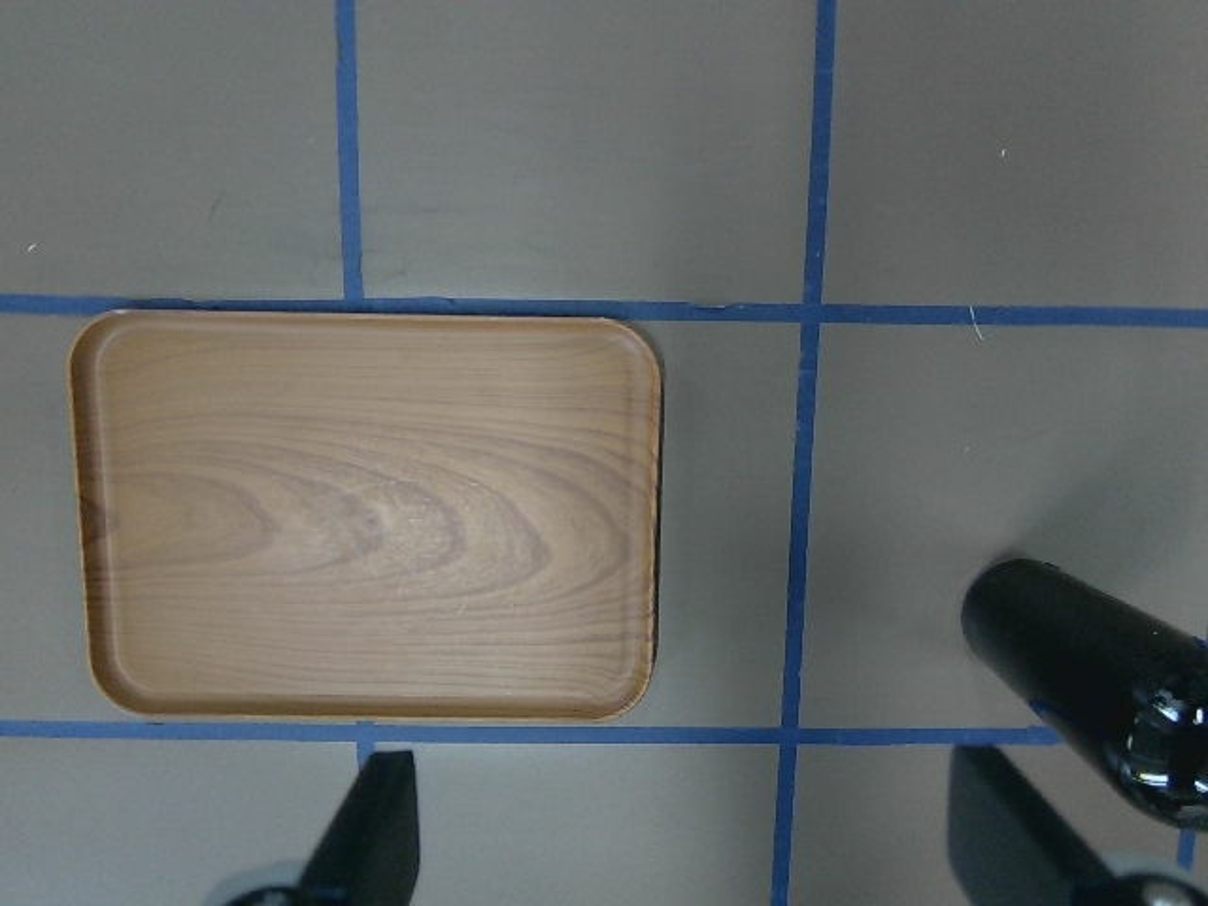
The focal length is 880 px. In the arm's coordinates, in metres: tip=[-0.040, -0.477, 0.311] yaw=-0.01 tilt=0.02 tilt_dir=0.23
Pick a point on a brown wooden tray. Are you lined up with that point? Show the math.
Brown wooden tray: pixel (350, 514)
Where the gripper would land: (624, 498)
Offset right in the picture ≈ -0.151 m
Offset up in the picture ≈ -0.006 m
Picture right, in the arm's axes = (cos(yaw), sin(yaw)) = (cos(-0.01), sin(-0.01)) = (1.000, -0.010)
Picture up, in the arm's axes = (-sin(yaw), cos(yaw)) = (0.010, 1.000)
Move = offset right × picture right + offset up × picture up = -0.151 × (1.000, -0.010) + (-0.006) × (0.010, 1.000) = (-0.151, -0.004) m
Target = tip + move = (-0.040, -0.477) + (-0.151, -0.004) = (-0.191, -0.481) m
Length of the move = √((-0.151)² + (-0.004)²) = 0.151 m
Lined up (within 0.02 m)? 0.151 ≥ 0.02, so no
